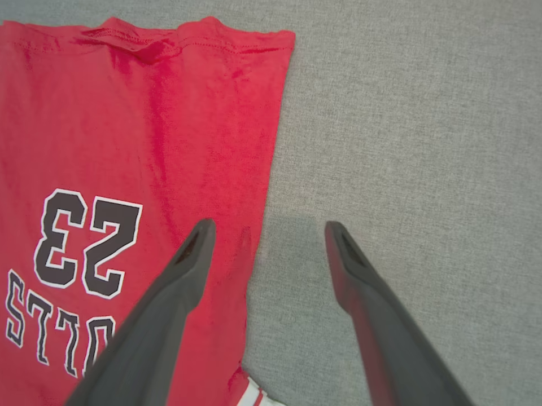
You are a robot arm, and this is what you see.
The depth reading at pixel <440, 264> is 205mm.
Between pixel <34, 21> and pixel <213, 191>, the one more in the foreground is pixel <213, 191>.
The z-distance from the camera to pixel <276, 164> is 216mm.
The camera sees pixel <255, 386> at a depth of 209mm.
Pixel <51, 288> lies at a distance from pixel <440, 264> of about 313mm.
